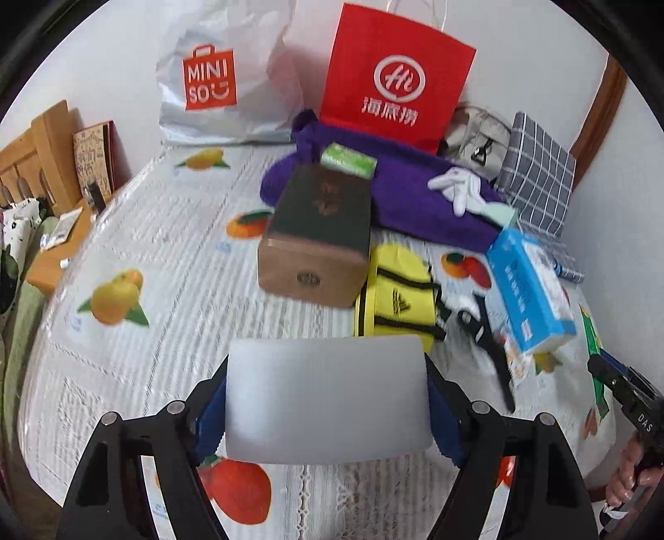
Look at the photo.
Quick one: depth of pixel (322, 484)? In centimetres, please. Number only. 13.7
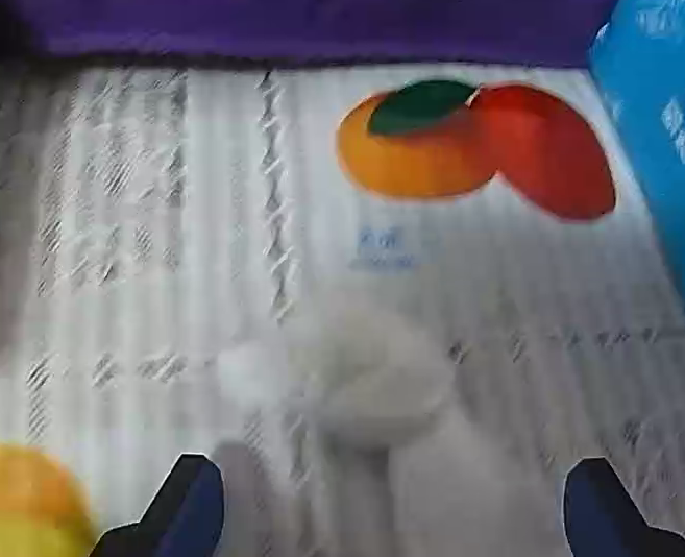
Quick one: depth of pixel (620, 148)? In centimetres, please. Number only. 18.8
